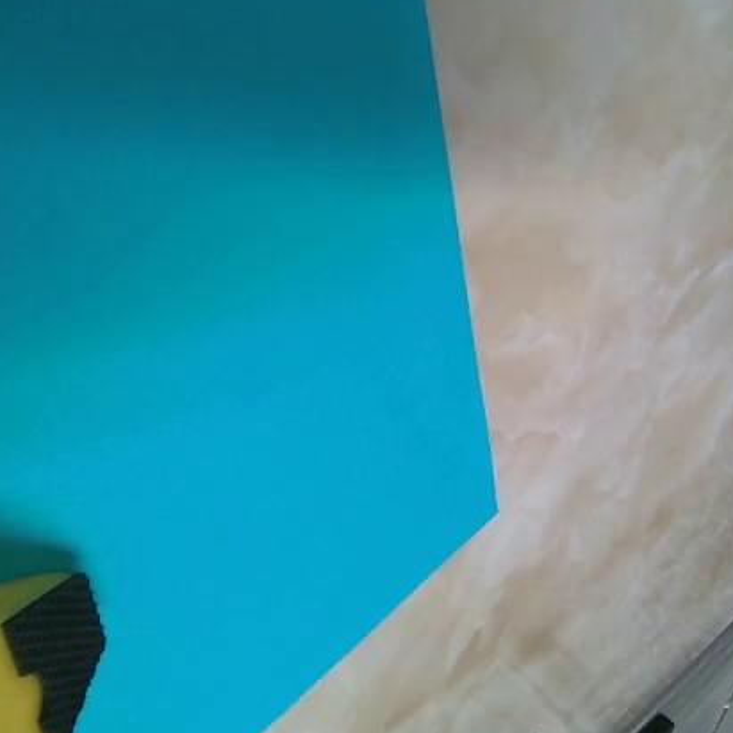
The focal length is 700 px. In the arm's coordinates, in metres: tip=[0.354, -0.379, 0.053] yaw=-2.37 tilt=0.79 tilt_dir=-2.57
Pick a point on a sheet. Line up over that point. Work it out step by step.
Sheet: at (140, 280)
Going straight down, the gripper lands at: (290, 484)
Error right in the image ≈ -0.015 m
Error up in the image ≈ 0.043 m
Image right, in the arm's axes = (cos(yaw), sin(yaw)) = (cos(-2.37), sin(-2.37)) = (-0.717, -0.697)
Image up, in the arm's axes = (-sin(yaw), cos(yaw)) = (0.697, -0.717)
Move = error right * image right + error up * image up = -0.015 * (-0.717, -0.697) + 0.043 * (0.697, -0.717) = (0.041, -0.020) m
New position = tip + move = (0.354, -0.379) + (0.041, -0.020) = (0.395, -0.399) m
Length of the move = sqrt(0.041^2 + (-0.020)^2) = 0.046 m
Lined up before moving (within 0.02 m)? 0.046 >= 0.02, so no
